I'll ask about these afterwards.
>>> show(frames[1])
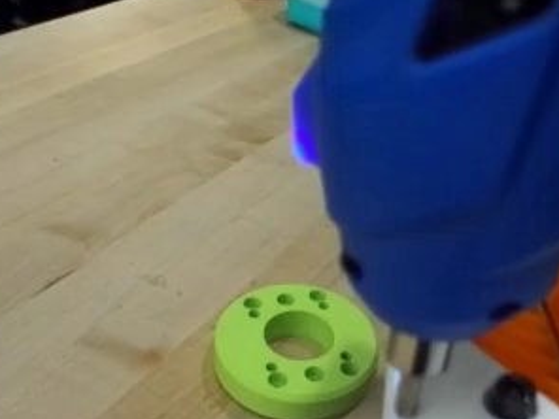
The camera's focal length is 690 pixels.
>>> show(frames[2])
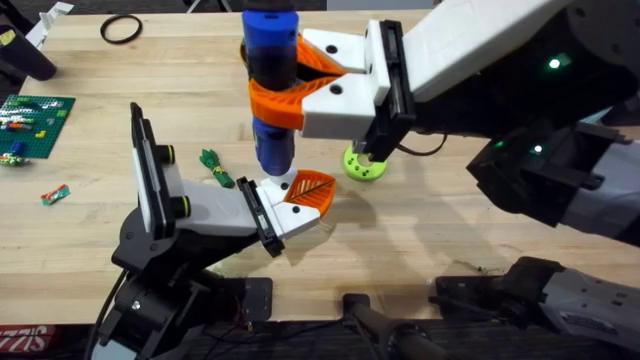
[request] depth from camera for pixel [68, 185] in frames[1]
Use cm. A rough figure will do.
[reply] 48 cm
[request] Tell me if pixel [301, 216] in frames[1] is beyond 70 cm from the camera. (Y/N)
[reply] N
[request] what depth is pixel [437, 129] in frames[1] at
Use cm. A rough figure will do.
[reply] 7 cm
